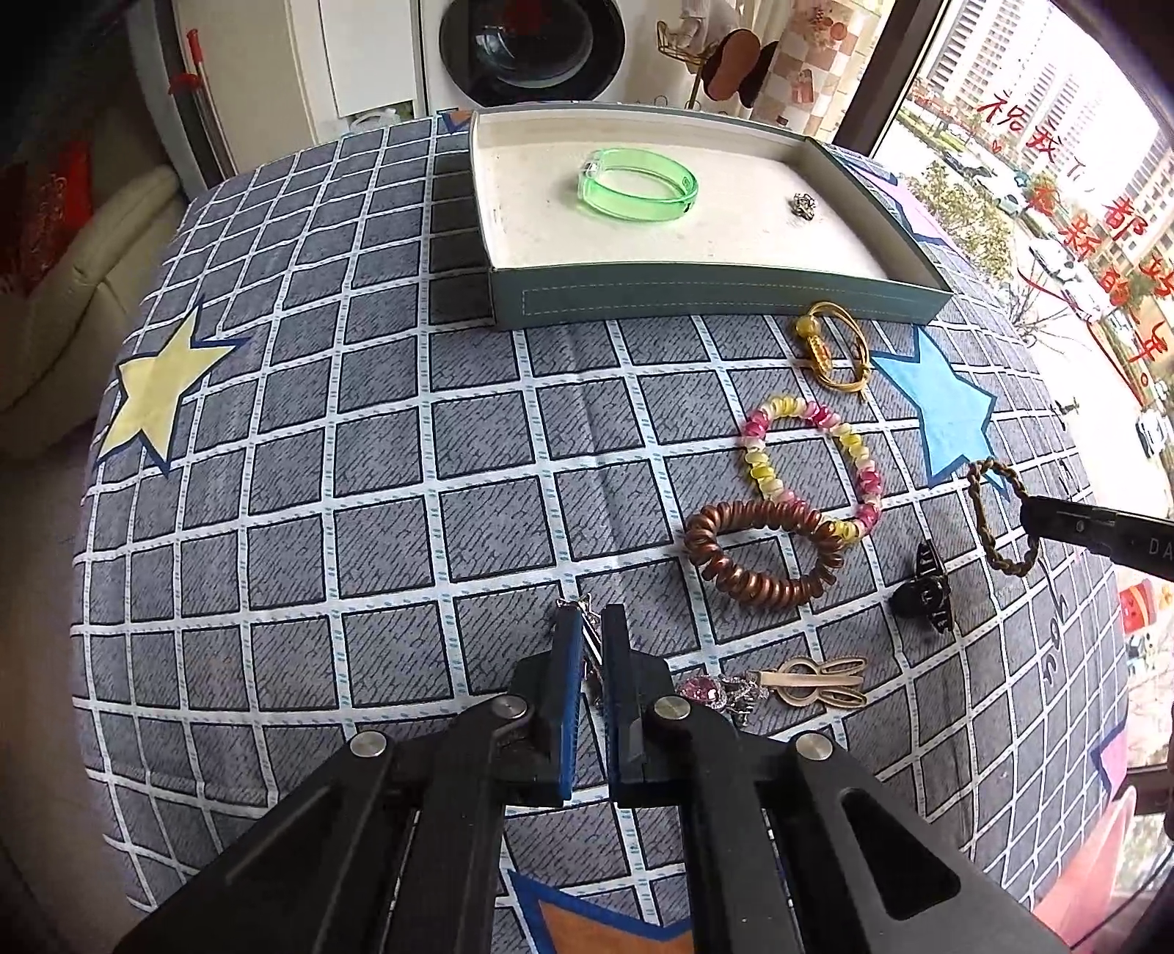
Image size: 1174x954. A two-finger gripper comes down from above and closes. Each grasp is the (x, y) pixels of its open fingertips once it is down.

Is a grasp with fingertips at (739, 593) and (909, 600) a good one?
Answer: No

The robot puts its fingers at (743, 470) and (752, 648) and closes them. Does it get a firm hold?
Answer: Yes

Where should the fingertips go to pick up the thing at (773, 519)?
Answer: [[754, 481], [764, 636]]

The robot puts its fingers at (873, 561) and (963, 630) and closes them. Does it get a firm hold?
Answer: No

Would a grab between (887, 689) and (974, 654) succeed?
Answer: No

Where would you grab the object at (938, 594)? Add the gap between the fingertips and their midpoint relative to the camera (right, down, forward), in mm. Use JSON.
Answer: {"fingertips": [[867, 599], [963, 582]], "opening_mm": 70, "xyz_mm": [146, 39, 159]}

